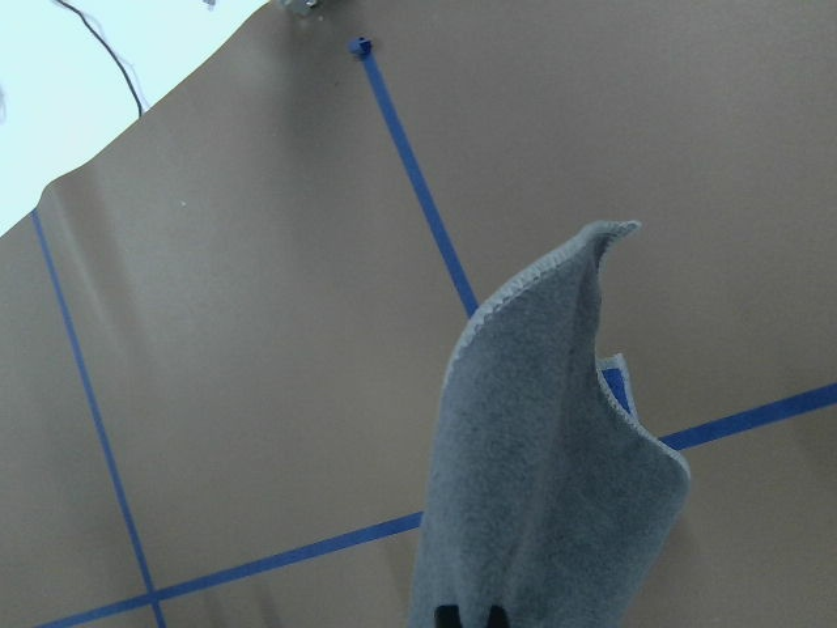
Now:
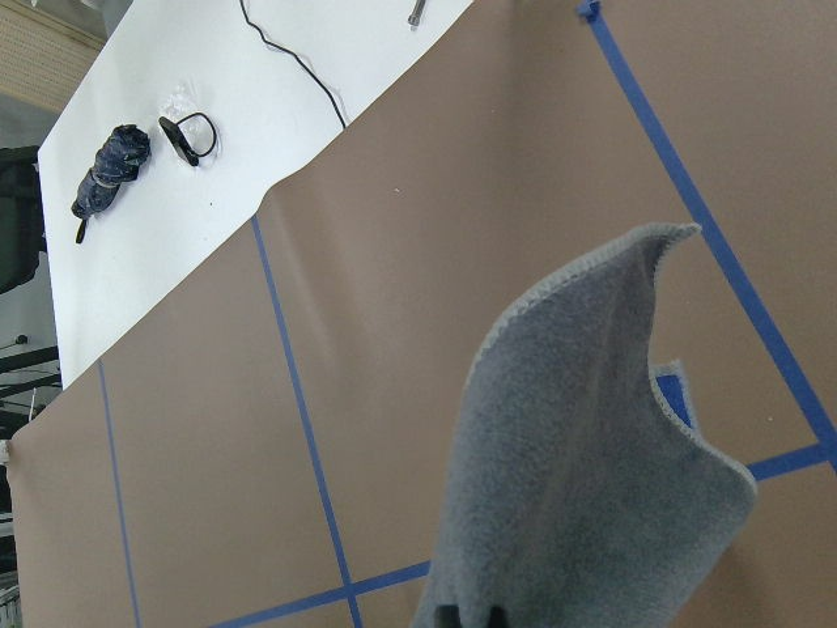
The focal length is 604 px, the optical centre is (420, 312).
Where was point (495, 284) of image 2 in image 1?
[279, 311]
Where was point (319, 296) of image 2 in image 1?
[109, 306]
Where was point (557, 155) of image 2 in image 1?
[334, 190]
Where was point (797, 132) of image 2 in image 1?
[529, 201]
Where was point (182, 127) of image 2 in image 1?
out of view
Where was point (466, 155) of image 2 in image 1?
[250, 176]
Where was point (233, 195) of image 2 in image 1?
[20, 167]
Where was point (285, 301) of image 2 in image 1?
[73, 307]
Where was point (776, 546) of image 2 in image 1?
hidden
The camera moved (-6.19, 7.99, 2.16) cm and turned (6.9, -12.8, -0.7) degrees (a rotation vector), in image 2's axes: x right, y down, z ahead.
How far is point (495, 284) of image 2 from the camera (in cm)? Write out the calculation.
Same point in image 1: (279, 311)
Lens distortion: small
With the camera's turn undone = (279, 311) rotated by (-6.9, 12.8, 0.7) degrees = (416, 383)
Shift in y = 383 − 284 = 99 px
Pixels from centre = 383 − 312 = 71 px
Depth = (focal length × move down − pixels from centre × move ahead) ÷ shift = (604 × 7.99 − 71 × 2.16) ÷ 99 = (4825.96 − 153.36) ÷ 99 = 4672.6 ÷ 99 = 47.2 cm
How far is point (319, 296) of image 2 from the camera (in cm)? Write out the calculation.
Same point in image 1: (109, 306)
Lens distortion: small
With the camera's turn undone = (109, 306) rotated by (-6.9, 12.8, 0.7) degrees = (263, 374)
Shift in y = 374 − 296 = 78 px
Pixels from centre = 374 − 312 = 62 px
Depth = (focal length × move down − pixels from centre × move ahead) ÷ shift = (604 × 7.99 − 62 × 2.16) ÷ 78 = (4825.96 − 133.92) ÷ 78 = 4692.04 ÷ 78 = 60.2 cm
